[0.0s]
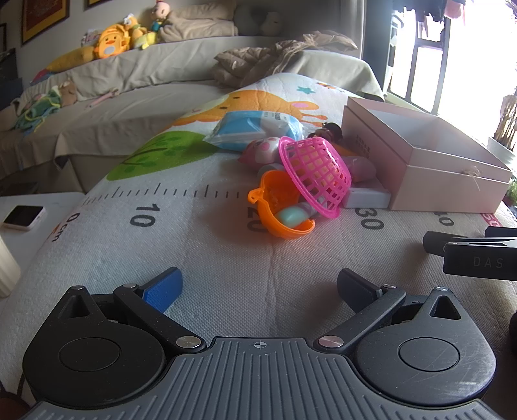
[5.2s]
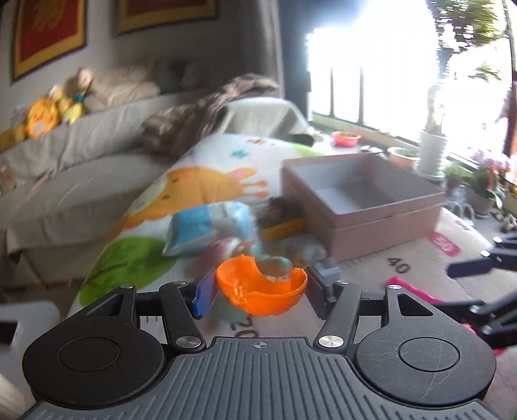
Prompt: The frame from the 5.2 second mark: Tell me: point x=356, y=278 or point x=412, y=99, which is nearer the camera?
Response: point x=356, y=278

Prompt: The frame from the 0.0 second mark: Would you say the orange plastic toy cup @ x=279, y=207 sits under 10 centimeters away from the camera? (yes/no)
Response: no

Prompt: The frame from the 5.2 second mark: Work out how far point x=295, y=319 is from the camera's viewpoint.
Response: 21.5 centimeters

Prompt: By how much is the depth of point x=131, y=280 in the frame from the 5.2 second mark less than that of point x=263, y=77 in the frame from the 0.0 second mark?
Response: 51.4 centimeters

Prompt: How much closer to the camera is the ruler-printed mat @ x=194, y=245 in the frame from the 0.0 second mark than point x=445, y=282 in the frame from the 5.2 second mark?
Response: 4.7 centimeters

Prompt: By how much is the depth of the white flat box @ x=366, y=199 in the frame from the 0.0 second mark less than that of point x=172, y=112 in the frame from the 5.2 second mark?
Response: 83.3 centimeters

